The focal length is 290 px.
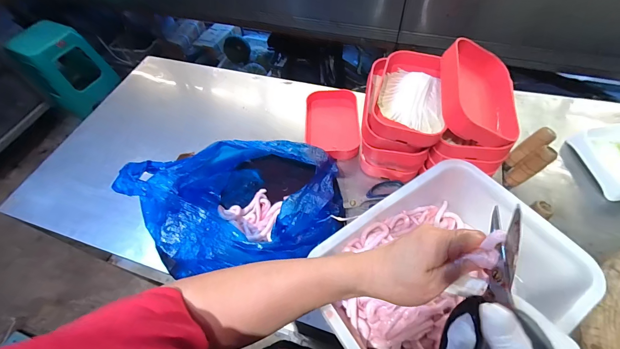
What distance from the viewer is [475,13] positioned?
1320 millimetres

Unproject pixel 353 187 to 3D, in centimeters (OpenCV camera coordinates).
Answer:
(9.0, 2.6, 60.3)

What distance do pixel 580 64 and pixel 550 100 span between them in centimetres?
81.5

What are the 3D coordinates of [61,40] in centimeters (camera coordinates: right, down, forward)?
(-148.4, -80.2, 172.6)

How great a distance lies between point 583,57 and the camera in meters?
1.237

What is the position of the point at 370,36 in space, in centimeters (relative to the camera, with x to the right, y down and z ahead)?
(26.4, -59.8, 125.8)

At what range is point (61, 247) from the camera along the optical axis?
1286mm

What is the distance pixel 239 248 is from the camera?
413 mm

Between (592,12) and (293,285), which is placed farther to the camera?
(592,12)

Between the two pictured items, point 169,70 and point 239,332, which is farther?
point 169,70

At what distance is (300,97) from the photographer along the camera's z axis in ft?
2.496

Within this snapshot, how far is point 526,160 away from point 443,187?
0.171 meters

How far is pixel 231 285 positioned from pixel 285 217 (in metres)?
0.154

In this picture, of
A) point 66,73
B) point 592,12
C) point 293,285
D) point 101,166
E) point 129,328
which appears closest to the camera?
point 129,328

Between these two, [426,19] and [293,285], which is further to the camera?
[426,19]

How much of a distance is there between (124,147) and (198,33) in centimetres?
169.9

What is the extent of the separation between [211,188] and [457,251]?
0.455 metres

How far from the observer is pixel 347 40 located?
1325 mm

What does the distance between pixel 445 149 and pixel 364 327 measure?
0.316 metres

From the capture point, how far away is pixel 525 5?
126.0 centimetres

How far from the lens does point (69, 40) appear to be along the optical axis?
5.870ft

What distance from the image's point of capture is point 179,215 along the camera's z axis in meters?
0.449

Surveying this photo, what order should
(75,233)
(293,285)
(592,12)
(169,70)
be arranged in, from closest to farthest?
(293,285)
(75,233)
(169,70)
(592,12)
